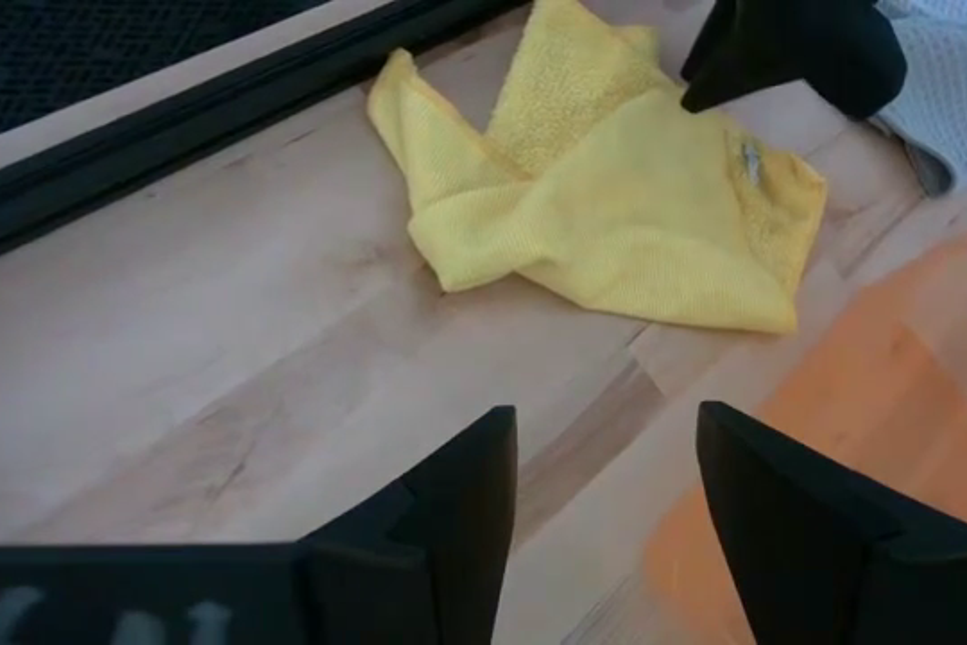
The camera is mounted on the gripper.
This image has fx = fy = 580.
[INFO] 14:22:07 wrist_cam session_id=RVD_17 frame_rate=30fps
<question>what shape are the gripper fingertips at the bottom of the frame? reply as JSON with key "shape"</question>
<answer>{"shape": "tapered wedge"}</answer>
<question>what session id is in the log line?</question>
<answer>RVD_17</answer>
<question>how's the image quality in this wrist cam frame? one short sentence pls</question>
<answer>The image is a bit soft and the dark gripper parts show little detail.</answer>
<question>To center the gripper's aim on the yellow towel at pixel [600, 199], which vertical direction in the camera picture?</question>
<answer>Go up.</answer>
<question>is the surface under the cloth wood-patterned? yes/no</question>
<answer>Yes, it's wood-patterned.</answer>
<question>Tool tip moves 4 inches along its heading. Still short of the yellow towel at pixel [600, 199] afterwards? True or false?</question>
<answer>True</answer>
